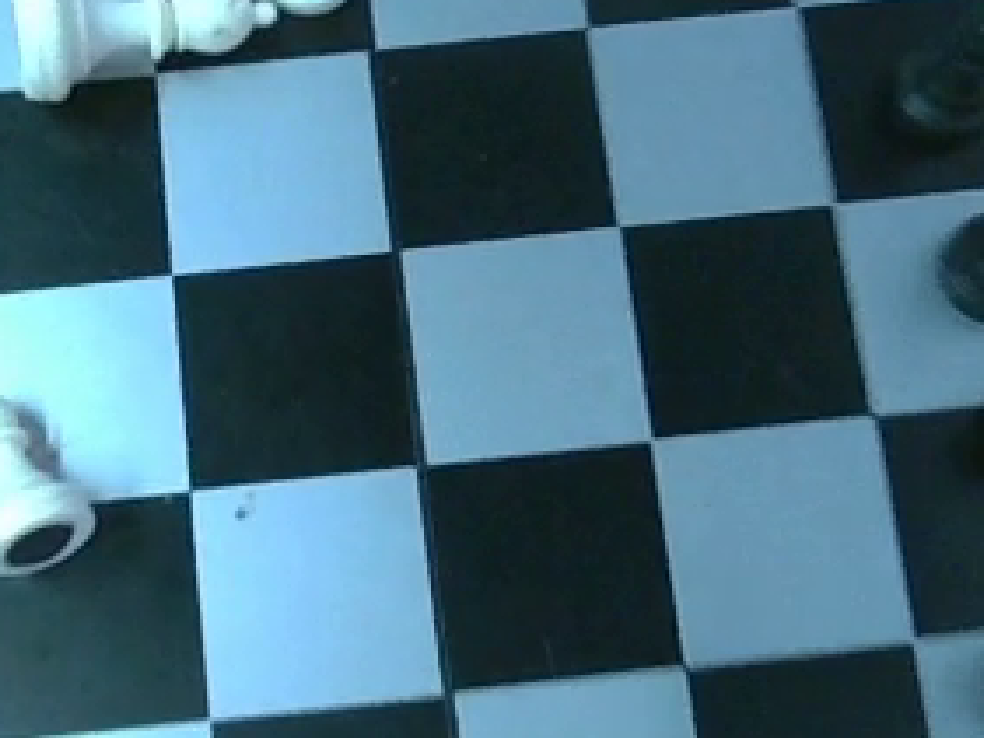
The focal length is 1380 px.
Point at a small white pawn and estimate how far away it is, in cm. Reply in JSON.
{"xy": [36, 519], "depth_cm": 18.2}
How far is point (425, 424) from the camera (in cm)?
19.3
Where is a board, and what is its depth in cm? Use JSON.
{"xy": [502, 372], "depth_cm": 19.4}
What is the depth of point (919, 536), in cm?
18.9
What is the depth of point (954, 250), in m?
0.193
